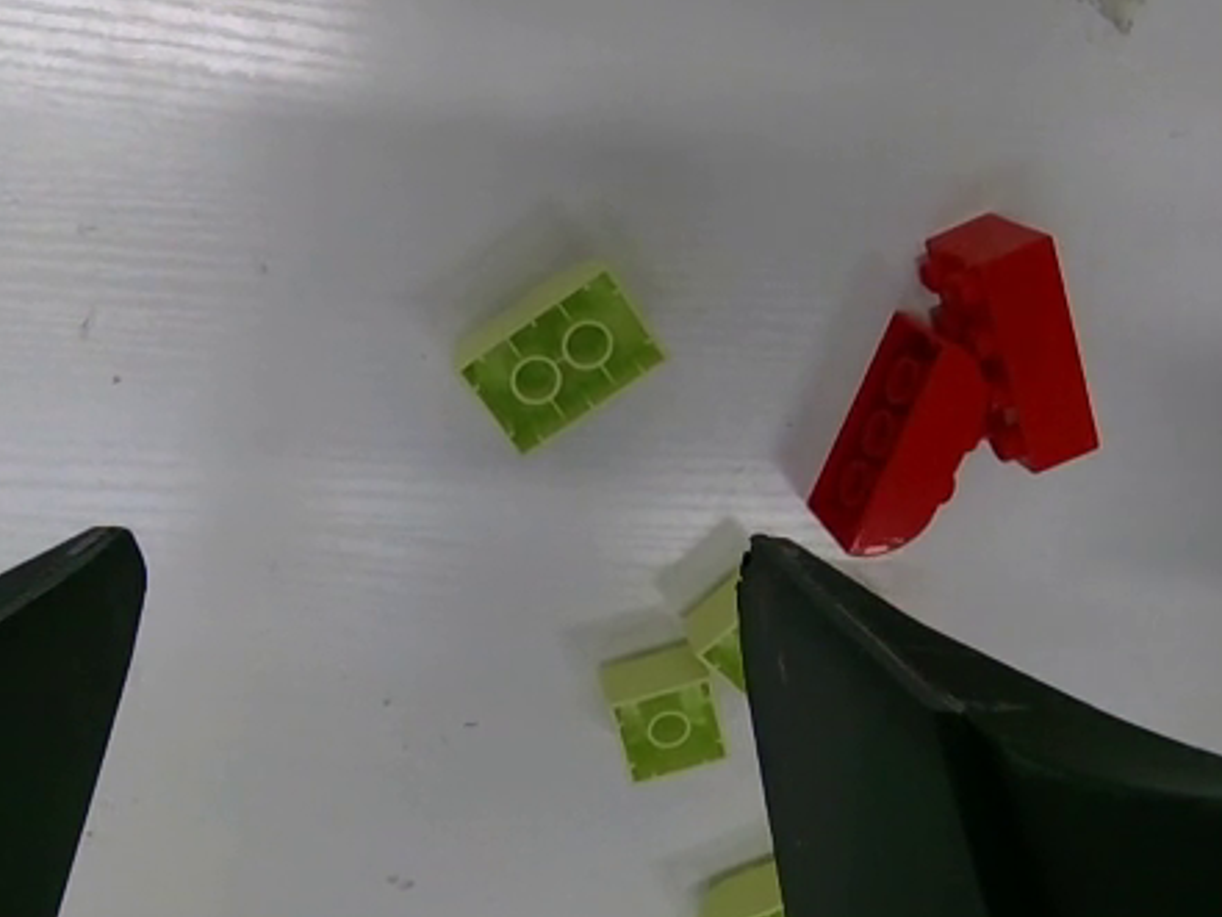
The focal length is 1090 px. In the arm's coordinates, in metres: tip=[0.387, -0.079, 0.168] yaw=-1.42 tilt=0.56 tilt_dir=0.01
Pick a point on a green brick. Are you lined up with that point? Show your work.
Green brick: pixel (555, 355)
Going straight down, the gripper lands at: (395, 314)
Error right in the image ≈ 0.040 m
Error up in the image ≈ -0.007 m
Image right, in the arm's axes = (cos(yaw), sin(yaw)) = (cos(-1.42), sin(-1.42)) = (0.150, -0.989)
Image up, in the arm's axes = (-sin(yaw), cos(yaw)) = (0.989, 0.150)
Move = error right * image right + error up * image up = 0.040 * (0.150, -0.989) + (-0.007) * (0.989, 0.150) = (-0.001, -0.041) m
Goal = tip + move = (0.387, -0.079) + (-0.001, -0.041) = (0.386, -0.120) m
Length of the move = sqrt((-0.001)^2 + (-0.041)^2) = 0.041 m
Lined up (within 0.02 m)? 0.041 >= 0.02, so no
